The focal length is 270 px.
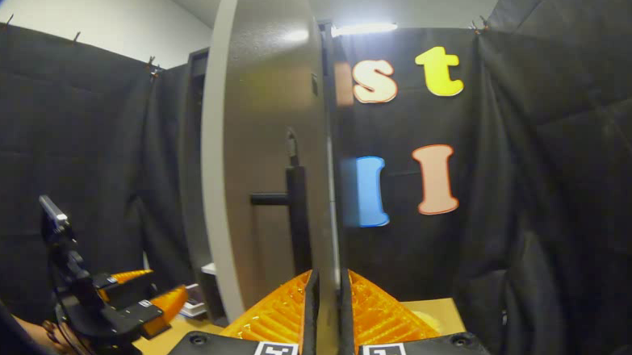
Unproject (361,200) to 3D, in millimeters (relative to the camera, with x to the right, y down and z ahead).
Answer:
(165, 97, 930)

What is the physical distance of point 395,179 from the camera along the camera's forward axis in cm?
95.6

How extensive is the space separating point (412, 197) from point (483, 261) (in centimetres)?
45.0

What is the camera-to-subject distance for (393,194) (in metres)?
0.953

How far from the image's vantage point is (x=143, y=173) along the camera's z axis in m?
1.063

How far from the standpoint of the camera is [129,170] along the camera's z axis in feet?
3.473

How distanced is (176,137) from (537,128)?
4.690ft

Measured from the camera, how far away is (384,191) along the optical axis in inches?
37.71

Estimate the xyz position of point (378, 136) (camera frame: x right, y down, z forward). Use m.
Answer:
(0.242, -0.180, 0.974)

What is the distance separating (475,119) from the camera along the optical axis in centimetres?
91.9

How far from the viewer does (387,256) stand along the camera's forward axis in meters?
0.942

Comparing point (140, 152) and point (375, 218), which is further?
point (140, 152)

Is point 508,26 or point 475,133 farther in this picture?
point 475,133

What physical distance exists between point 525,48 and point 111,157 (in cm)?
177.8

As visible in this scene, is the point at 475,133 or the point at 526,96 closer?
the point at 526,96

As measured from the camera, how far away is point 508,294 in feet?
2.362

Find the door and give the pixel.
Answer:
(266, 173)

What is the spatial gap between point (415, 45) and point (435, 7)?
403 millimetres
